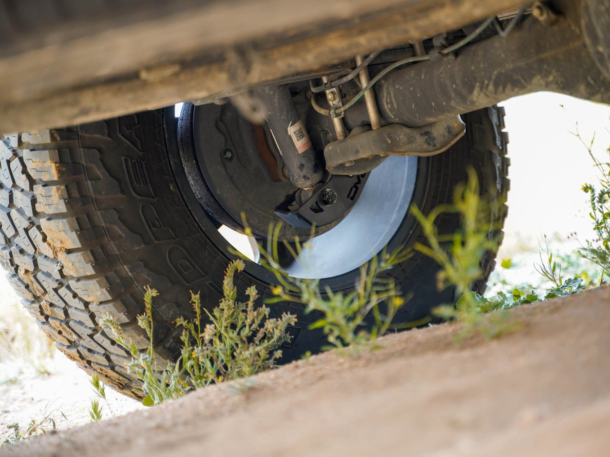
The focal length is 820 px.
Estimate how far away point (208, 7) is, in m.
0.69
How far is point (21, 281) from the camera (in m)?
1.24
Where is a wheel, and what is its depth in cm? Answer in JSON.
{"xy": [166, 233], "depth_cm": 122.8}
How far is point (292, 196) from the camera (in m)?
1.40
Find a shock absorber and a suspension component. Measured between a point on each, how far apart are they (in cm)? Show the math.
Shock absorber: pixel (290, 137), depth ≈ 125.1 cm
Suspension component: pixel (391, 143), depth ≈ 117.9 cm
Gap across the image ≈ 14.9 cm
Depth gap = 125.1 - 117.9 = 7.2 cm
Distance = sqrt(gap across the image^2 + depth gap^2) = sqrt(14.9^2 + 7.2^2) = 16.5 cm
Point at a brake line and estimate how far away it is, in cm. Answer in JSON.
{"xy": [412, 60], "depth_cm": 111.7}
